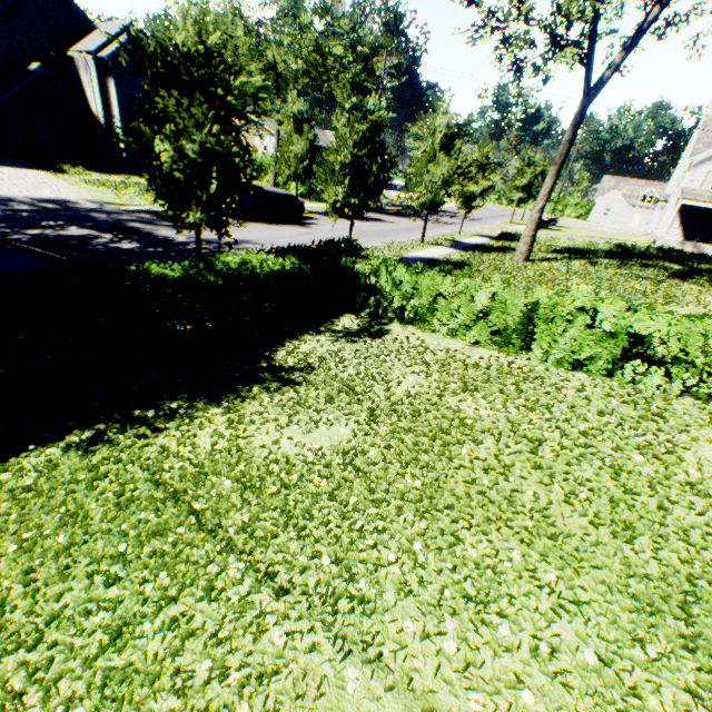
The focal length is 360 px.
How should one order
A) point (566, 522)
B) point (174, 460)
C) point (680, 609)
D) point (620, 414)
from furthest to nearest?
point (620, 414), point (174, 460), point (566, 522), point (680, 609)

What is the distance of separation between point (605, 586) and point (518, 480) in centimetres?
141

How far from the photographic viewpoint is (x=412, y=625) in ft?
9.64

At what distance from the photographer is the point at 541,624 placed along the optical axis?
2.97m

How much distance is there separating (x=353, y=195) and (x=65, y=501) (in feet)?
43.4

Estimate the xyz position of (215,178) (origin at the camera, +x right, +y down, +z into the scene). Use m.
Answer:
(-3.44, -4.34, 8.70)

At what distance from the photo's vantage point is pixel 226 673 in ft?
8.61

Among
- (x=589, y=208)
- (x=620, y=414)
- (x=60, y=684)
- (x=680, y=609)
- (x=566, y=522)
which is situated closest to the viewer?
(x=60, y=684)

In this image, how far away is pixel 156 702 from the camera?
2.48 meters

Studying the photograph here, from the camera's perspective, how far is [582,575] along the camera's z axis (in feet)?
11.0

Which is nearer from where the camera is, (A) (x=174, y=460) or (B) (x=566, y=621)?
(B) (x=566, y=621)

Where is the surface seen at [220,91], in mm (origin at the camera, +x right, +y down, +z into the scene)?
(-2938, -5743, 7738)

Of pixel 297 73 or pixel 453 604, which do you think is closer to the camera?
pixel 453 604

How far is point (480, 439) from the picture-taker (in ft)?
17.1

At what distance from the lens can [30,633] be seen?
9.26ft

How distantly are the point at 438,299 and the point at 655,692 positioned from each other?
7.29 meters

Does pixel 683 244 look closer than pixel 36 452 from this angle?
No

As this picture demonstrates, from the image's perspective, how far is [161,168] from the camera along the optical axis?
846cm

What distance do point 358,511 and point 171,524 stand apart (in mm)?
1977

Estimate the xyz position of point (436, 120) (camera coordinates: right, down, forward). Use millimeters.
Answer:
(4283, -12496, 18906)

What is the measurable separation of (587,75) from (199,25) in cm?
1653

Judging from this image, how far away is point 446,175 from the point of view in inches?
766

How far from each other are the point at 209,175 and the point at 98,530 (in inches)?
311
